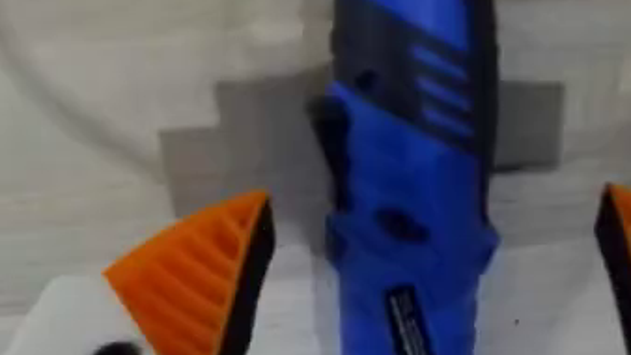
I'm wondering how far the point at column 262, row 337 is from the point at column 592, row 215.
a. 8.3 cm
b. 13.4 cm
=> b
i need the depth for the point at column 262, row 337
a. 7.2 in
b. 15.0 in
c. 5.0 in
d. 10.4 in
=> d
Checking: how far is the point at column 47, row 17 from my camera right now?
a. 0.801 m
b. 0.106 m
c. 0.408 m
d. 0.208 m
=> d
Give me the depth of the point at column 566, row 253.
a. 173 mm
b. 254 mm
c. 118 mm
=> b
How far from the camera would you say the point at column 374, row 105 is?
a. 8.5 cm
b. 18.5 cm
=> b
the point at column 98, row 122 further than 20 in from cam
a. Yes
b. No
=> b
